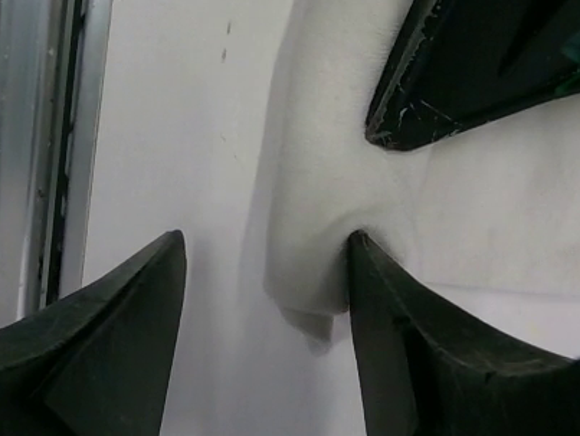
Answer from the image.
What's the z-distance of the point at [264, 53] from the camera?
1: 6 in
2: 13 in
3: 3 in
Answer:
1
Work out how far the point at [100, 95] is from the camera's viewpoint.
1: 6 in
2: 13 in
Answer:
1
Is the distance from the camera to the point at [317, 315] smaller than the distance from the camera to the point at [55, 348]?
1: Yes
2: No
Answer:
2
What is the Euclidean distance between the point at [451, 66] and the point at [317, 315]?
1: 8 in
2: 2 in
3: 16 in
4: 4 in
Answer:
4
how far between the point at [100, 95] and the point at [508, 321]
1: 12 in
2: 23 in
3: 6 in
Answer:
3
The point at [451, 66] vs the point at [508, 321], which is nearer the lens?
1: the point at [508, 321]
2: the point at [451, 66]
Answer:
2
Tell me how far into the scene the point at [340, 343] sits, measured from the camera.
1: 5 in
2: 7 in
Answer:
2
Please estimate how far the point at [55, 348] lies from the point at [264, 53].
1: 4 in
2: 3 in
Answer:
1
